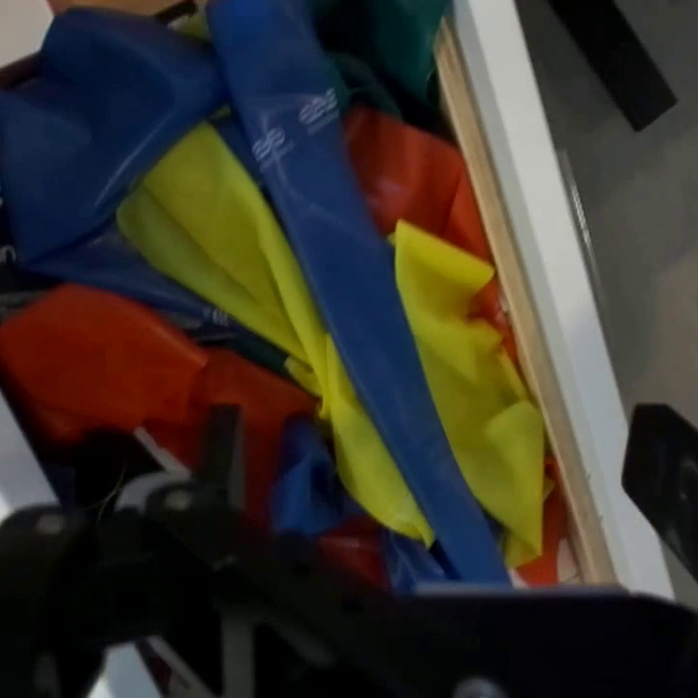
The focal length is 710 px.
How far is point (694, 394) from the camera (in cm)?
130.3
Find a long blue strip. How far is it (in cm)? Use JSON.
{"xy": [282, 93], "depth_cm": 35.6}
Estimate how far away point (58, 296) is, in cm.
38.1
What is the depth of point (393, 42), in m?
0.359
